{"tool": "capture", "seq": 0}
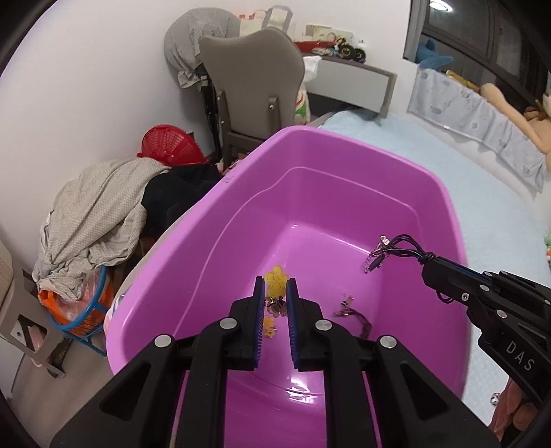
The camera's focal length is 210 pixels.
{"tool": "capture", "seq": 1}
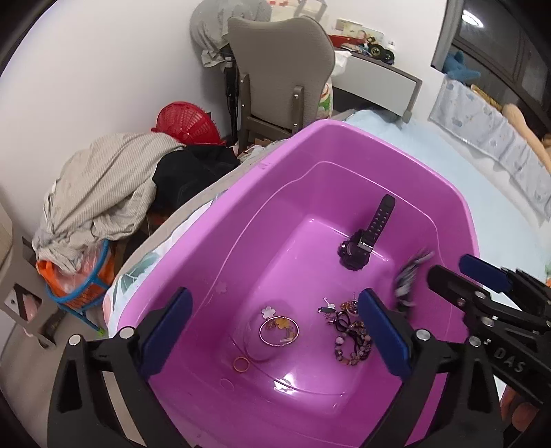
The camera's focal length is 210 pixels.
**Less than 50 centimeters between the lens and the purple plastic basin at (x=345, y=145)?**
Yes.

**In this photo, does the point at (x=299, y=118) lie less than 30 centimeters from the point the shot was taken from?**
No.

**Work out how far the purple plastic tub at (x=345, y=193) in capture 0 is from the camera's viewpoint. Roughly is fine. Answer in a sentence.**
The purple plastic tub at (x=345, y=193) in capture 0 appears at a camera distance of 32 centimeters.

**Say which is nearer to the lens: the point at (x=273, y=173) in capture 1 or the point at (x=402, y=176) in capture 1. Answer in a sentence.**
Of the point at (x=402, y=176) in capture 1 and the point at (x=273, y=173) in capture 1, the one nearer the lens is the point at (x=273, y=173) in capture 1.

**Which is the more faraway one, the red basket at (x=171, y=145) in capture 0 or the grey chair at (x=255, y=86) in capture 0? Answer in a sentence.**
Between the red basket at (x=171, y=145) in capture 0 and the grey chair at (x=255, y=86) in capture 0, the more distant from the lens is the red basket.

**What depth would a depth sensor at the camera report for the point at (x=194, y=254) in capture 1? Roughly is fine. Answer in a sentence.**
The photo places the point at (x=194, y=254) in capture 1 at a depth of 13 centimeters.

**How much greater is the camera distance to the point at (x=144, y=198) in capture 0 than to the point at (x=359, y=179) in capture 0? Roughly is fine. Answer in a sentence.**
The depth of the point at (x=144, y=198) in capture 0 exceeds that of the point at (x=359, y=179) in capture 0 by 29 centimeters.

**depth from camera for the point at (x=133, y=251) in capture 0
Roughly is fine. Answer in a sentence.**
The distance from the camera to the point at (x=133, y=251) in capture 0 comes out to 60 centimeters.

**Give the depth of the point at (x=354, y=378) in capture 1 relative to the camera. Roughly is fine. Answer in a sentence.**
Seen from the camera, the point at (x=354, y=378) in capture 1 lies at a depth of 23 centimeters.

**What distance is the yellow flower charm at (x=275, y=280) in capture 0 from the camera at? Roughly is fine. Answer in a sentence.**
The distance between the lens and the yellow flower charm at (x=275, y=280) in capture 0 is 12 centimeters.

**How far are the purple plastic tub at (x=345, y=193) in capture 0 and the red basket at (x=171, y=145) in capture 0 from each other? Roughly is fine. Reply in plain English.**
Straight-line distance, the purple plastic tub at (x=345, y=193) in capture 0 to the red basket at (x=171, y=145) in capture 0: 79 centimeters.

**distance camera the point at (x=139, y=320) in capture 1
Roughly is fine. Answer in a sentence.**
The range from the camera to the point at (x=139, y=320) in capture 1 is 9 centimeters.

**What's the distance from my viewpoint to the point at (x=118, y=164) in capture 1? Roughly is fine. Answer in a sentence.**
The point at (x=118, y=164) in capture 1 is at a depth of 56 centimeters.

